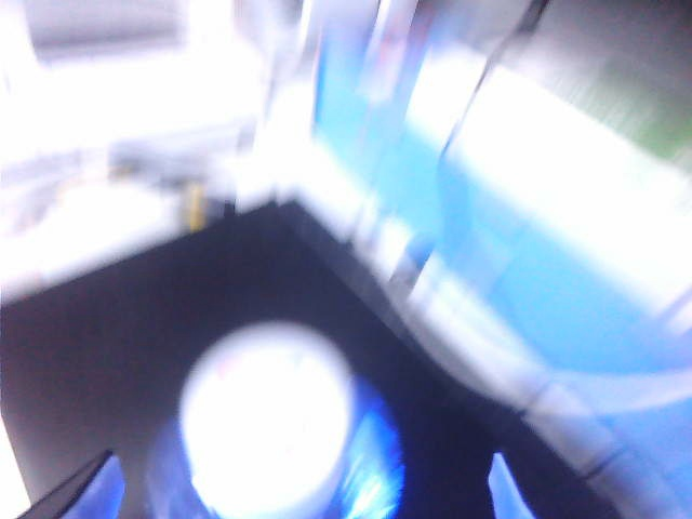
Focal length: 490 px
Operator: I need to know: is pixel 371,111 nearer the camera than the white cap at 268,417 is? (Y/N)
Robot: N
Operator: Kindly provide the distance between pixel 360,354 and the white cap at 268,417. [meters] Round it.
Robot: Best guess: 0.07 m.
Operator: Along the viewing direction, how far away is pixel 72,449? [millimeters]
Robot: Somewhere near 263 mm.
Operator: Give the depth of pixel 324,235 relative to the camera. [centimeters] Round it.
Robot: I'd estimate 40 cm.
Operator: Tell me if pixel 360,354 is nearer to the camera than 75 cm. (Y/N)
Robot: Y
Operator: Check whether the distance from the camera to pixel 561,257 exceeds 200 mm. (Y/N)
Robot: Y
